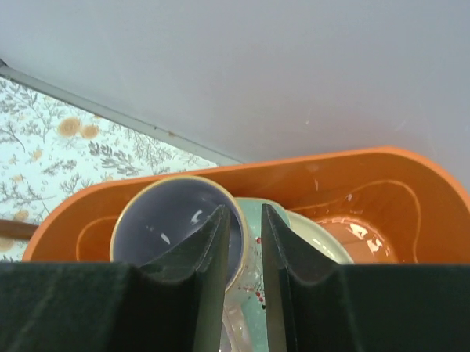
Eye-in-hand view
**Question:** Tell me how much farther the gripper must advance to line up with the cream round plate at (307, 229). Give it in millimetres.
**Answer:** Around 75 millimetres.

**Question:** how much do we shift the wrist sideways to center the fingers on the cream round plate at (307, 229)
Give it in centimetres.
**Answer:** Right: 6.1 centimetres.

